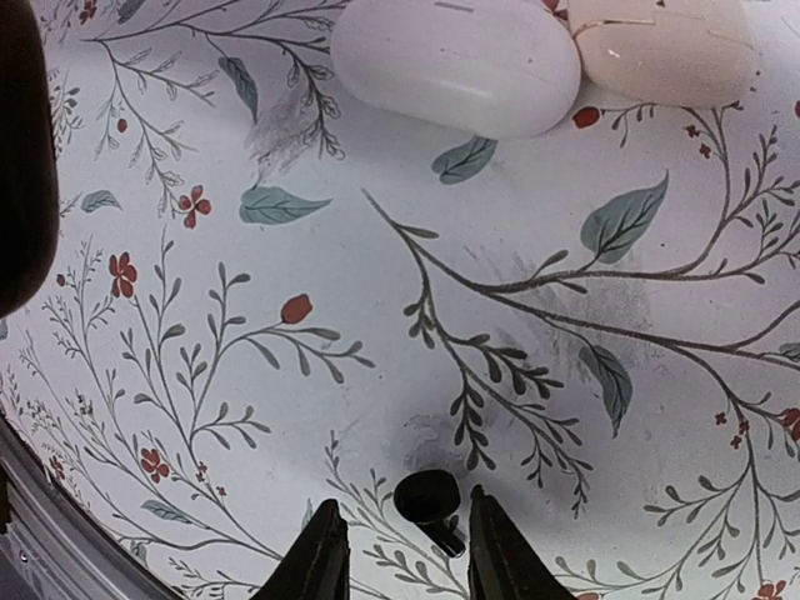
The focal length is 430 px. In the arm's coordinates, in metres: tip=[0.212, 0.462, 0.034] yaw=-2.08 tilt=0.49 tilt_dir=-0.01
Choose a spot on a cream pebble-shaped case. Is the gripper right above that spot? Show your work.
Cream pebble-shaped case: at (681, 53)
Spot straight below the gripper: (420, 488)
Offset right in the image ≈ 0.071 m
Offset up in the image ≈ 0.109 m
Image right, in the arm's axes = (cos(yaw), sin(yaw)) = (cos(-2.08), sin(-2.08)) = (-0.487, -0.873)
Image up, in the arm's axes = (-sin(yaw), cos(yaw)) = (0.873, -0.487)
Move = offset right · image right + offset up · image up = 0.071 · (-0.487, -0.873) + 0.109 · (0.873, -0.487) = (0.061, -0.115) m
New position = tip + move = (0.212, 0.462) + (0.061, -0.115) = (0.273, 0.347) m
Length of the move = √(0.061² + (-0.115)²) = 0.130 m
Lined up (within 0.02 m)? 0.130 ≥ 0.02, so no
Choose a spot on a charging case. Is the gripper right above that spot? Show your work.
Charging case: at (484, 68)
Spot straight below the gripper: (420, 488)
Offset right in the image ≈ 0.021 m
Offset up in the image ≈ 0.104 m
Image right, in the arm's axes = (cos(yaw), sin(yaw)) = (cos(-2.08), sin(-2.08)) = (-0.487, -0.873)
Image up, in the arm's axes = (-sin(yaw), cos(yaw)) = (0.873, -0.487)
Move = offset right · image right + offset up · image up = 0.021 · (-0.487, -0.873) + 0.104 · (0.873, -0.487) = (0.081, -0.069) m
New position = tip + move = (0.212, 0.462) + (0.081, -0.069) = (0.293, 0.393) m
Length of the move = √(0.081² + (-0.069)²) = 0.106 m
Lined up (within 0.02 m)? 0.106 ≥ 0.02, so no
